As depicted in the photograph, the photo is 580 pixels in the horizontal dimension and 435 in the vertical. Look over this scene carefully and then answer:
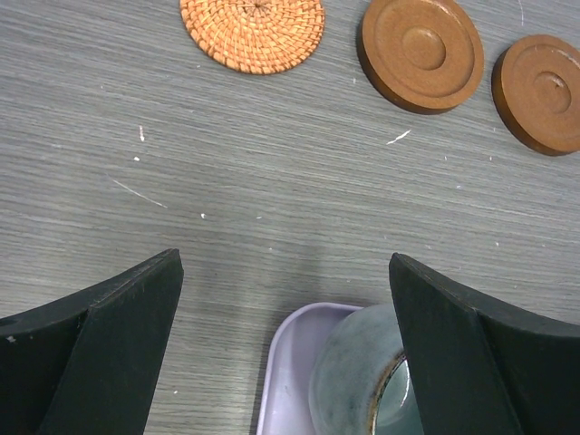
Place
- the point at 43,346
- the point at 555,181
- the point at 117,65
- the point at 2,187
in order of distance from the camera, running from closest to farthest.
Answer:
the point at 43,346 → the point at 2,187 → the point at 117,65 → the point at 555,181

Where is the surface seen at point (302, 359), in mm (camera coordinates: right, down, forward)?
(7, 88, 223)

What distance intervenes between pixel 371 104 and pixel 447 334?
215mm

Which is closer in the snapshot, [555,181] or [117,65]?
[117,65]

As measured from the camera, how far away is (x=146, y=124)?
233 mm

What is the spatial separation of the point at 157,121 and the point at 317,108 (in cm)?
11.3

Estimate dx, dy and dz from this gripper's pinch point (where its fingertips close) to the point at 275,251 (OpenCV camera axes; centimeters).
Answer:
(-0.7, 0.5, 8.7)

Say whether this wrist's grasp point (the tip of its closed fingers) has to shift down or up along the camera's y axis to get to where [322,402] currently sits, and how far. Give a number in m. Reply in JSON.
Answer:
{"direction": "down", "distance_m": 0.073}

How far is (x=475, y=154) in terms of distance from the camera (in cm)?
28.7

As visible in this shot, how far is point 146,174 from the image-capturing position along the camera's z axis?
8.94 inches

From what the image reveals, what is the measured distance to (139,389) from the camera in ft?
0.351

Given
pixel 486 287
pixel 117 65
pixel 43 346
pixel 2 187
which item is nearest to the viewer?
pixel 43 346

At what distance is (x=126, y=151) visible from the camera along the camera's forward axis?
0.744 ft

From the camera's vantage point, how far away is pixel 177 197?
22.9 cm

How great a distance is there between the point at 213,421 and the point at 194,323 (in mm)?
59

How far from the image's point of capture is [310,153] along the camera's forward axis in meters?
0.255

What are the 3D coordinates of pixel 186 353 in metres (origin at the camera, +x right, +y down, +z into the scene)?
(-0.063, 0.081, 0.213)

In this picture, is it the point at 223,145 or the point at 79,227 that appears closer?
the point at 79,227

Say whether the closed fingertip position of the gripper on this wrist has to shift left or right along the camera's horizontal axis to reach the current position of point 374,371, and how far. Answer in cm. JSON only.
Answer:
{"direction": "right", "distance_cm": 3.8}

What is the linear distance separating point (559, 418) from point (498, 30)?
357 millimetres

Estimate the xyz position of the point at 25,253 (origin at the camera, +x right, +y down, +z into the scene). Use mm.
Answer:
(-154, 20, 204)

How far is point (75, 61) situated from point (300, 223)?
0.598ft

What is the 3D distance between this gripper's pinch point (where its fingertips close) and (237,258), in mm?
87

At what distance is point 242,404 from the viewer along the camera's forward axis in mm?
215

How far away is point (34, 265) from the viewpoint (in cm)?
20.4

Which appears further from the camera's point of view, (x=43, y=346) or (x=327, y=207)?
(x=327, y=207)

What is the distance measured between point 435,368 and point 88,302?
97 millimetres
